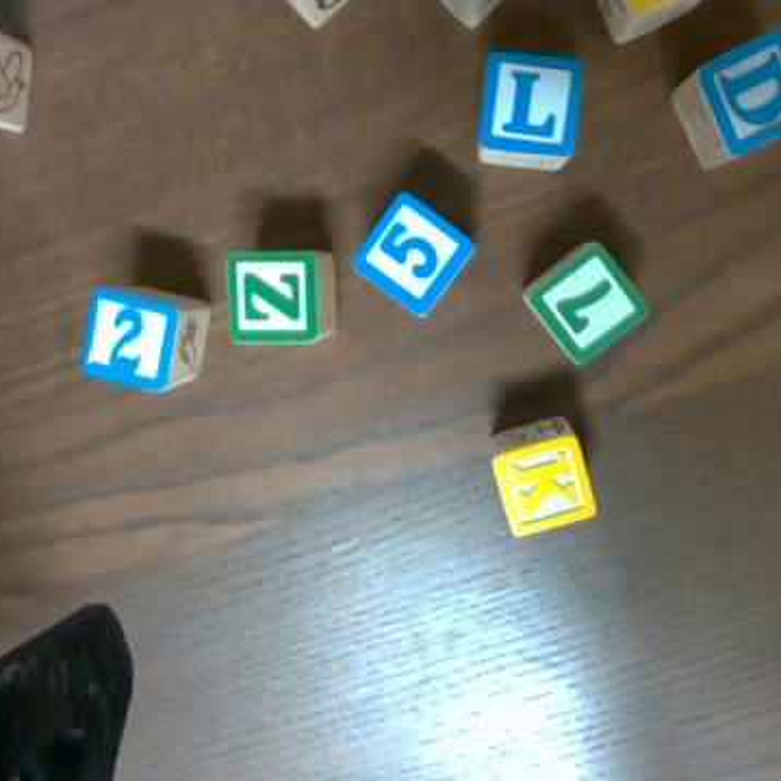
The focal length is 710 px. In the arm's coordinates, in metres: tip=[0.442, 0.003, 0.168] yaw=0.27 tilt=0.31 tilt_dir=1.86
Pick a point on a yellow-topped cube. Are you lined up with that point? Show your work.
Yellow-topped cube: pixel (541, 465)
Where the gripper would land: (469, 425)
Offset right in the picture ≈ 0.026 m
Offset up in the picture ≈ -0.008 m
Picture right, in the arm's axes = (cos(yaw), sin(yaw)) = (cos(0.27), sin(0.27)) = (0.964, 0.267)
Picture up, in the arm's axes = (-sin(yaw), cos(yaw)) = (-0.267, 0.964)
Move = offset right × picture right + offset up × picture up = 0.026 × (0.964, 0.267) + (-0.008) × (-0.267, 0.964) = (0.027, -0.001) m
Target = tip + move = (0.442, 0.003) + (0.027, -0.001) = (0.469, 0.002) m
Distance to move = √(0.027² + (-0.001)²) = 0.027 m
Lined up (within 0.02 m)? 0.027 ≥ 0.02, so no
